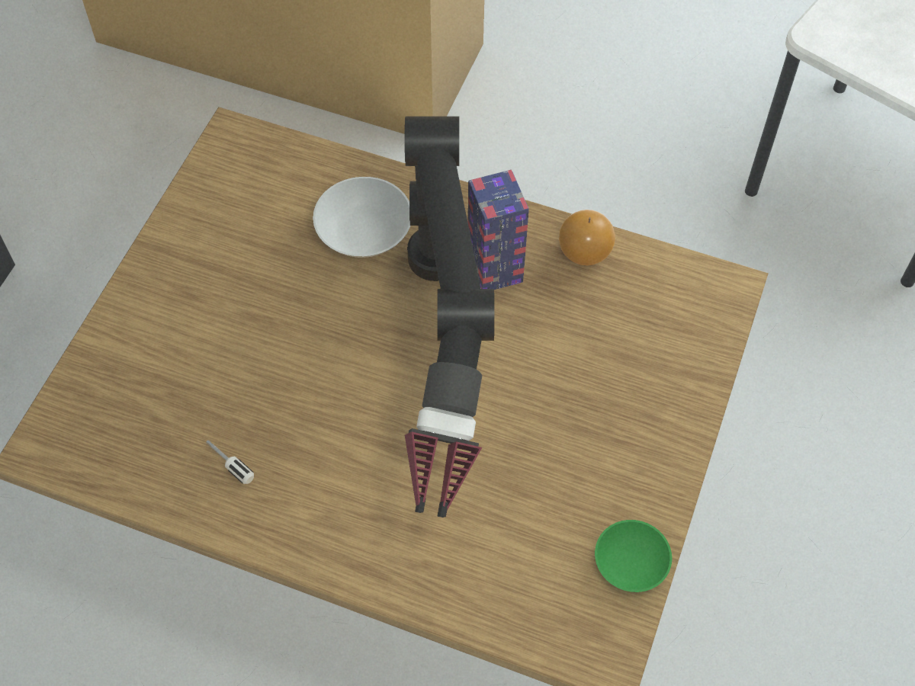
Relative to the camera, the bowl at column 633, row 556 sits at a depth of 1.7 m.
Looking through the camera, the screwdriver at column 235, row 466 is about 1.8 m away.
The distance of the spot at pixel column 801, row 449 from the screwdriver at column 235, row 466 is about 1.2 m.
The distance between the lens and the spot at pixel column 624, row 536 is 1.7 m.
